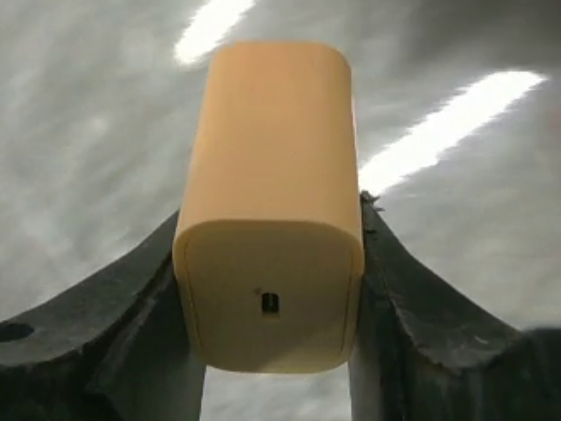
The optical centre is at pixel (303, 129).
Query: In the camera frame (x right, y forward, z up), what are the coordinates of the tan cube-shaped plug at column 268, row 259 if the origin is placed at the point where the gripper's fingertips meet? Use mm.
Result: (0, -51, -1)
